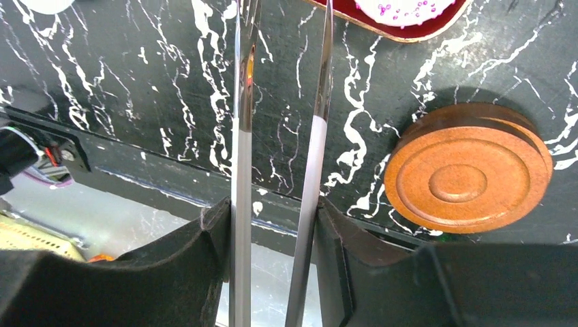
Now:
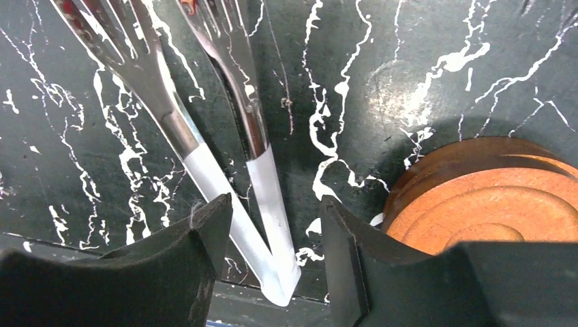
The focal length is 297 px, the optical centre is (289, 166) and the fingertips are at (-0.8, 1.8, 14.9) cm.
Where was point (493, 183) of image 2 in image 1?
[464, 136]
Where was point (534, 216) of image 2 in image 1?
[493, 162]
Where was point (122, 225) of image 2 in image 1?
[208, 146]
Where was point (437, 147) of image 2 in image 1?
[437, 107]
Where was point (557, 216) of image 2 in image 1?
[510, 164]
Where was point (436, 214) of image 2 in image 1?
[424, 154]
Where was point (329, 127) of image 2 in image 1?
[359, 87]
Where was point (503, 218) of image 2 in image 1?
[472, 161]
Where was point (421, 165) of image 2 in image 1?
[424, 120]
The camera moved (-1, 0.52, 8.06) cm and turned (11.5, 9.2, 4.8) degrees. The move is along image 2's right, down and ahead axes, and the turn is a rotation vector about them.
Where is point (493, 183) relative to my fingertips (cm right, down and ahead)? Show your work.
In image 1: (464, 136)
Lens distortion: small
Without the rotation = (464, 136) rotated by (-11.5, -9.2, -4.8) degrees = (404, 184)
Shift in x = 404 - 493 = -89 px
Pixels from centre = 404 - 289 = 115 px
Depth = (focal length * move right - pixels from centre * move ahead) / shift = (297 * (-1) - 115 * 8.06) / (-89) = (-297 - 926.9) / (-89) = -1223.9 / (-89) = 13.8 cm
Right of the camera ≈ 9.7 cm
Down from the camera ≈ 0.8 cm
From the fingertips = (right, down, depth) - fingertips = (9.7, 0.8, 13.8) - (-0.8, 1.8, 14.9) = (10.5, -1.0, -1.1) cm
Is that point where the fingertips would close? no
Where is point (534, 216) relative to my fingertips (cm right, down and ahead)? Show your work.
In image 1: (493, 162)
Lens distortion: small
Without the rotation = (493, 162) rotated by (-11.5, -9.2, -4.8) degrees = (433, 206)
Shift in x = 433 - 534 = -101 px
Pixels from centre = 433 - 289 = 144 px
Depth = (focal length * move right - pixels from centre * move ahead) / shift = (297 * (-1) - 144 * 8.06) / (-101) = (-297 - 1160.64) / (-101) = -1457.64 / (-101) = 14.4 cm
Right of the camera = (x - centre x) * depth / focal length = (534 - 289) * 14.4 / 297 = 11.9 cm
Down from the camera = (y - centre y) * depth / focal length = (216 - 166) * 14.4 / 297 = 2.4 cm
From the fingertips = (right, down, depth) - fingertips = (11.9, 2.4, 14.4) - (-0.8, 1.8, 14.9) = (12.7, 0.6, -0.5) cm
Is that point where the fingertips would close? no
